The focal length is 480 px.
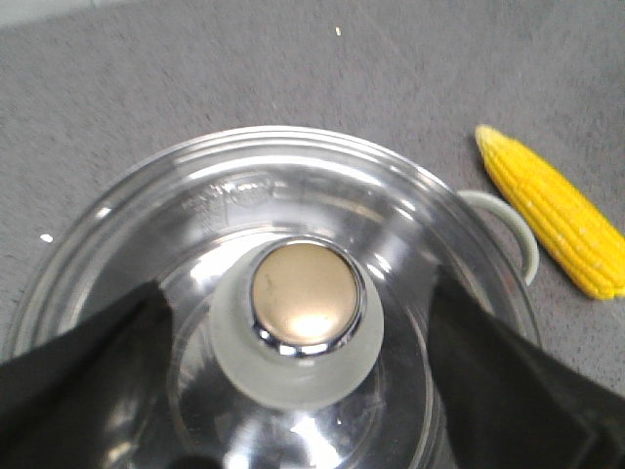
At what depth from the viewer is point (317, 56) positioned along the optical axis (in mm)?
517

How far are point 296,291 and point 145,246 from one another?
131mm

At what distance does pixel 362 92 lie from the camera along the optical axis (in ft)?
1.622

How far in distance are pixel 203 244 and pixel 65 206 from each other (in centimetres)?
16.9

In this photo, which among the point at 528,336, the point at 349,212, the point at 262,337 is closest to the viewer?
the point at 262,337

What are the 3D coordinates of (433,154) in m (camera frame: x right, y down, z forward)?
(0.115, -0.056, 0.461)

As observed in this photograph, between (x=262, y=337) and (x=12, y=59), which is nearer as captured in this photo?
(x=262, y=337)

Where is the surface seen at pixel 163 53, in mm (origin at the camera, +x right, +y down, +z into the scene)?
(-154, -164, 497)

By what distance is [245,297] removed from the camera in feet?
0.554

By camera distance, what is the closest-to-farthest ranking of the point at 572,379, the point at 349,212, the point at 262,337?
the point at 572,379 → the point at 262,337 → the point at 349,212

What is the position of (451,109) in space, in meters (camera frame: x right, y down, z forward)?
(0.142, -0.106, 0.493)

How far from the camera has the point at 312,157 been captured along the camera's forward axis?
0.280 m

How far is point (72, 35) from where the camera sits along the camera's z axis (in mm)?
497

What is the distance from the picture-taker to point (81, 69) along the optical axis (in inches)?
18.64

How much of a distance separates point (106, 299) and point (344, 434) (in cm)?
14.7

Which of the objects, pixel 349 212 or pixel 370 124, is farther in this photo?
pixel 370 124

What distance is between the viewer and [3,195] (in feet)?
1.292

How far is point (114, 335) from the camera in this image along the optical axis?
0.281 feet

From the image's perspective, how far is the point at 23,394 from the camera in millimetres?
66

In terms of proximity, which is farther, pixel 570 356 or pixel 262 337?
pixel 570 356

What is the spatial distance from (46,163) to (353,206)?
28.4 centimetres

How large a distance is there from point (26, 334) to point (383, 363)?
0.605ft

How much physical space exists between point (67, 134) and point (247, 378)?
34.5 cm
